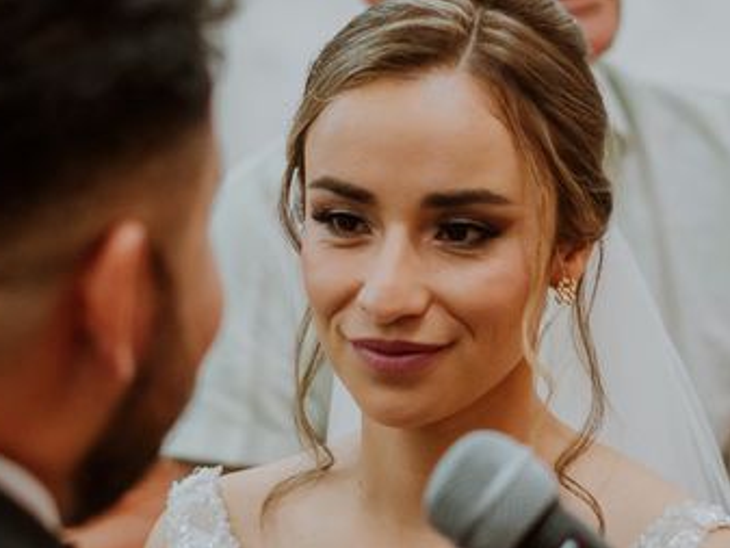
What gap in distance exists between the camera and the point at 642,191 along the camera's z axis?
3182mm

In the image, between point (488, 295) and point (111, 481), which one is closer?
point (111, 481)

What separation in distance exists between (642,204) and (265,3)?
3510 millimetres

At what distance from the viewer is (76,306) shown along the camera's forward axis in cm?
132

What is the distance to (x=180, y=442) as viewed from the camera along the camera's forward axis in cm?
307

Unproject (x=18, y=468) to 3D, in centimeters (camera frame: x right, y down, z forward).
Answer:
(-22, 13, 131)

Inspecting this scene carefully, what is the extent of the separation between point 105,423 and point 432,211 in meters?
0.83

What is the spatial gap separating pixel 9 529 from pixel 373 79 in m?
1.01

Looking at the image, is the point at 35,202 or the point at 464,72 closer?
the point at 35,202

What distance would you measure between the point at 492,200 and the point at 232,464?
102 cm

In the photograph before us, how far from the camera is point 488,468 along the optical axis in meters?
1.44

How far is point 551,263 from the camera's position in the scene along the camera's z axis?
7.48 ft

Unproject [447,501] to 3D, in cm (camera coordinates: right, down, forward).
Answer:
(6, 16, 145)

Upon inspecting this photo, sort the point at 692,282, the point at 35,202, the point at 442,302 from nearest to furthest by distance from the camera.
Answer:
the point at 35,202
the point at 442,302
the point at 692,282

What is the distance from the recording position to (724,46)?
5.76 m

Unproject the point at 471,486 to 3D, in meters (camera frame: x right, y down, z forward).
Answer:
(0.08, 0.15, 1.44)

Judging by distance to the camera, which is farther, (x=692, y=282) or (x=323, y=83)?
(x=692, y=282)

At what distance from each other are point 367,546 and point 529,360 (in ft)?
0.97

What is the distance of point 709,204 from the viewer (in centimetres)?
317

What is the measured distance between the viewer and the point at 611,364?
2.65m

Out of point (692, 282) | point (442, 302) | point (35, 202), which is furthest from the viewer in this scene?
point (692, 282)

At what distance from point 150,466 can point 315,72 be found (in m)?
0.92

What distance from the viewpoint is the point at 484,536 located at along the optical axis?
142 cm
